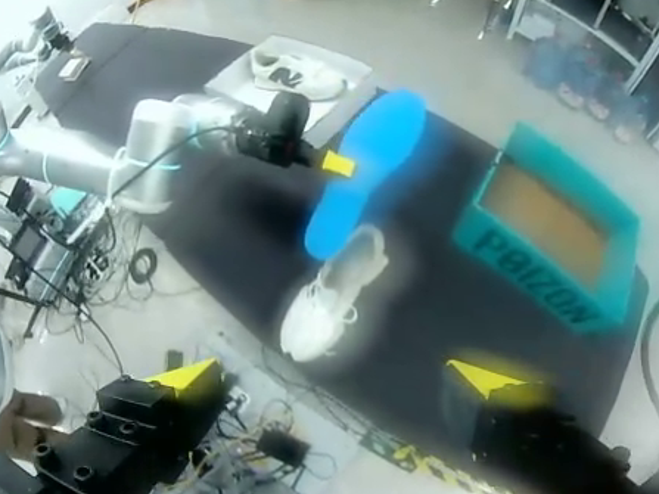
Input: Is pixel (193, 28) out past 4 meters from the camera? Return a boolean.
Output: false
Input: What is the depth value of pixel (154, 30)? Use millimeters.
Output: 1126 millimeters
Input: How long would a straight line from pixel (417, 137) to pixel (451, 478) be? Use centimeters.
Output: 140.0 centimeters
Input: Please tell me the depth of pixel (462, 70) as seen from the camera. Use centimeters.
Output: 188.1 centimeters
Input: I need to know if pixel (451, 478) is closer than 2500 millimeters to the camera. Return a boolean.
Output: true
